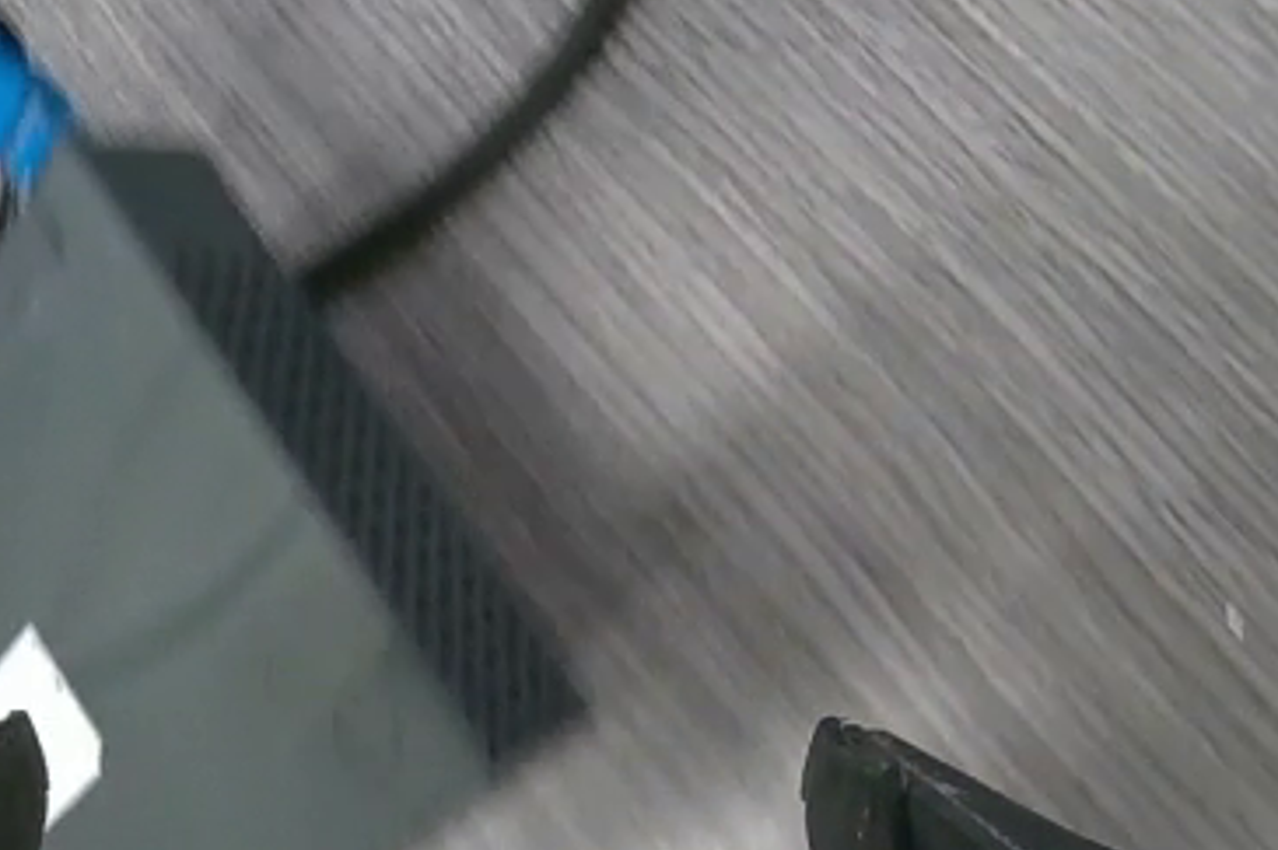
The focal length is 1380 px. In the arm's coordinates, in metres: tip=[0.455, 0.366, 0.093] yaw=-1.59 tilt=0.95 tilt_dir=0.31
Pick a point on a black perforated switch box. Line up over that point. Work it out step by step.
Black perforated switch box: pixel (183, 543)
Going straight down, the gripper lands at: (476, 746)
Gap right in the image ≈ -0.043 m
Gap up in the image ≈ 0.024 m
Image right, in the arm's axes = (cos(yaw), sin(yaw)) = (cos(-1.59), sin(-1.59)) = (-0.019, -1.000)
Image up, in the arm's axes = (-sin(yaw), cos(yaw)) = (1.000, -0.019)
Move = gap right · image right + gap up · image up = -0.043 · (-0.019, -1.000) + 0.024 · (1.000, -0.019) = (0.025, 0.043) m
Target = tip + move = (0.455, 0.366) + (0.025, 0.043) = (0.480, 0.409) m
Distance to move = √(0.025² + 0.043²) = 0.050 m
Lined up before the move (within 0.02 m)? 0.050 ≥ 0.02, so no
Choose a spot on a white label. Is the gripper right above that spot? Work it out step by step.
White label: pixel (29, 683)
Going straight down, the gripper lands at: (476, 746)
Gap right in the image ≈ -0.077 m
Gap up in the image ≈ 0.004 m
Image right, in the arm's axes = (cos(yaw), sin(yaw)) = (cos(-1.59), sin(-1.59)) = (-0.019, -1.000)
Image up, in the arm's axes = (-sin(yaw), cos(yaw)) = (1.000, -0.019)
Move = gap right · image right + gap up · image up = -0.077 · (-0.019, -1.000) + 0.004 · (1.000, -0.019) = (0.005, 0.077) m
Target = tip + move = (0.455, 0.366) + (0.005, 0.077) = (0.460, 0.443) m
Distance to move = √(0.005² + 0.077²) = 0.077 m
Lined up (within 0.02 m)? 0.077 ≥ 0.02, so no
